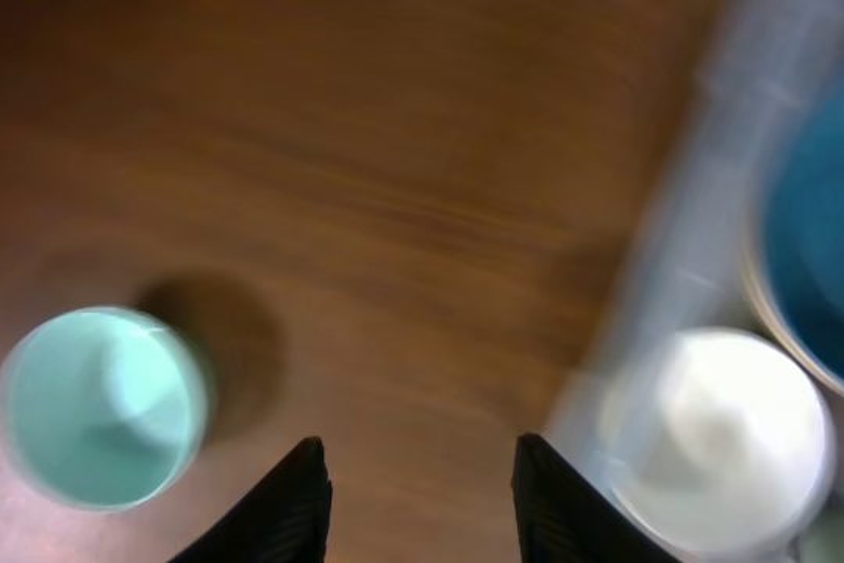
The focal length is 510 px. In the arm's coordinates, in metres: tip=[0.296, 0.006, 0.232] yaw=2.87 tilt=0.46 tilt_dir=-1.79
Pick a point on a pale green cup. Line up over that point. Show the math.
Pale green cup: at (100, 408)
Spot straight below the gripper: (433, 335)
Gap right in the image ≈ -0.225 m
Gap up in the image ≈ -0.052 m
Image right, in the arm's axes = (cos(yaw), sin(yaw)) = (cos(2.87), sin(2.87)) = (-0.963, 0.268)
Image up, in the arm's axes = (-sin(yaw), cos(yaw)) = (-0.268, -0.963)
Move = gap right × image right + gap up × image up = -0.225 × (-0.963, 0.268) + (-0.052) × (-0.268, -0.963) = (0.231, -0.010) m
New position = tip + move = (0.296, 0.006) + (0.231, -0.010) = (0.527, -0.004) m
Distance to move = √(0.231² + (-0.010)²) = 0.231 m
Lined up to begin with (within 0.02 m)? 0.231 ≥ 0.02, so no
